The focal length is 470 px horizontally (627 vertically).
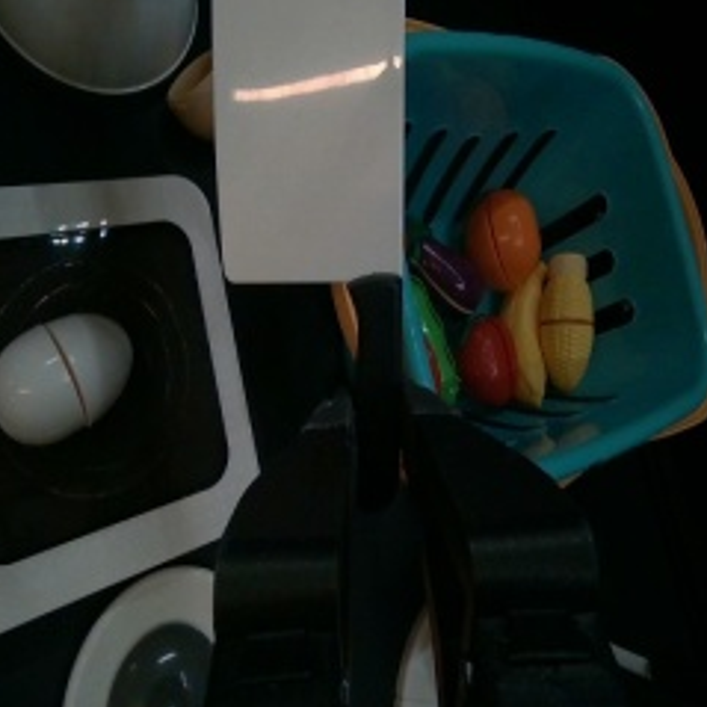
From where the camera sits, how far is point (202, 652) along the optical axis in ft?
0.790

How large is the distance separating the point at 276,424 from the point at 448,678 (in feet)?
0.627

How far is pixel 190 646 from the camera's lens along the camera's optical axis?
0.239 meters

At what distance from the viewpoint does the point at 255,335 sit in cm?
28.6

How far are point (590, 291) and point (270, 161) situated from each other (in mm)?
316

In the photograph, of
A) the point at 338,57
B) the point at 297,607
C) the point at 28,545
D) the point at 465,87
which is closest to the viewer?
the point at 297,607

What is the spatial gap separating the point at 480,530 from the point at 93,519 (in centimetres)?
20.8

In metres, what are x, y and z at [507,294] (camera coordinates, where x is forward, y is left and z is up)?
(0.365, -0.121, 0.035)

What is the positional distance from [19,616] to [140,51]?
0.788 ft

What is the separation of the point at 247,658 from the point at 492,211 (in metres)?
0.330

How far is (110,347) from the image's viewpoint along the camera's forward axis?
0.712 ft

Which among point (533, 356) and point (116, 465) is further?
point (533, 356)

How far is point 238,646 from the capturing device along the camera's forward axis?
0.072 metres

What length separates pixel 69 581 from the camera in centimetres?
20.9

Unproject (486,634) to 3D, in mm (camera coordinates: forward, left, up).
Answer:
(73, -21, -33)

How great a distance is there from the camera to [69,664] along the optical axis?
21.9 centimetres

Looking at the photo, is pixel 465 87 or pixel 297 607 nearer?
pixel 297 607

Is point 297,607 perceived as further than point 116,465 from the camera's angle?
No

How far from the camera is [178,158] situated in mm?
291

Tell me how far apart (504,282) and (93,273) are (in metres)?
0.277

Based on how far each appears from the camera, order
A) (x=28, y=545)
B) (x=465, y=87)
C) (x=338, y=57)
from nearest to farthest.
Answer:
1. (x=338, y=57)
2. (x=28, y=545)
3. (x=465, y=87)

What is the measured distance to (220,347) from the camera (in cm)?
26.6

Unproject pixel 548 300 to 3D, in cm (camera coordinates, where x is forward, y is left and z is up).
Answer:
(34.8, -14.6, 3.0)
